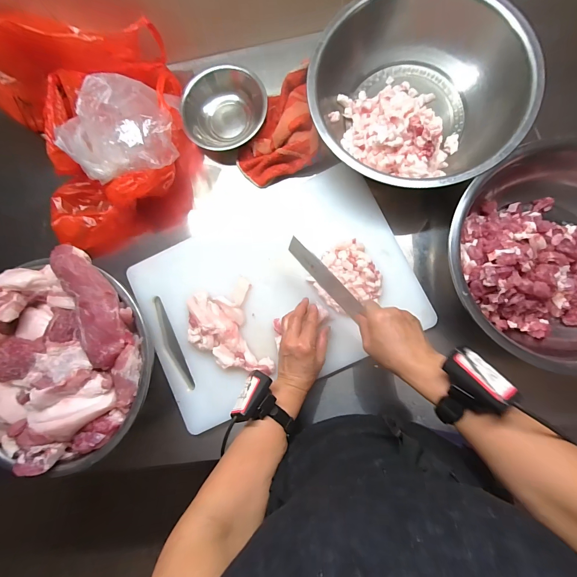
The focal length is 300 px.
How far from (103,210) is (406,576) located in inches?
25.47

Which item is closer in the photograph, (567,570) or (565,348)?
(567,570)

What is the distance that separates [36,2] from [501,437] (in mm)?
888

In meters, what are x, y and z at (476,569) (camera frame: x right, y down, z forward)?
(0.105, 0.157, 0.168)

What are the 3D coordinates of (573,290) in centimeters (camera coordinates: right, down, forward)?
(44.7, 0.3, 47.3)

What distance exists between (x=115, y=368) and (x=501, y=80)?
0.774 meters

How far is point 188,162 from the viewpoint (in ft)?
2.063

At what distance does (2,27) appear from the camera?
45.6 cm

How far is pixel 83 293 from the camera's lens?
45.3 cm

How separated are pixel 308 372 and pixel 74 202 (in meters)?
0.526

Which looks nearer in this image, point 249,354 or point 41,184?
point 249,354

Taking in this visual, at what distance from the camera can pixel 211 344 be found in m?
0.528

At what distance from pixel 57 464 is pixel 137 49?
2.374 ft

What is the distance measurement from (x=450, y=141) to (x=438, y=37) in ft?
0.587

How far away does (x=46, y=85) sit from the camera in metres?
0.514

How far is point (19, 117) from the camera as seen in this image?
50.9 centimetres

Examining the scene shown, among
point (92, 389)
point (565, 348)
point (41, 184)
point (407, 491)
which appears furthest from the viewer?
point (41, 184)

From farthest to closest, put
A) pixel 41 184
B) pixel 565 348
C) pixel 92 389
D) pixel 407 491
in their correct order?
pixel 41 184 → pixel 565 348 → pixel 92 389 → pixel 407 491

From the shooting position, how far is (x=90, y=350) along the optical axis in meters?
0.448

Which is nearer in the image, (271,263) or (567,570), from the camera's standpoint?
(567,570)

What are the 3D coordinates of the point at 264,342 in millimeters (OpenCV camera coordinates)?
(-43, 97, 542)

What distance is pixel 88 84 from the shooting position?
45.3 cm

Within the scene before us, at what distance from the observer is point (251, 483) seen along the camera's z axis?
350 millimetres
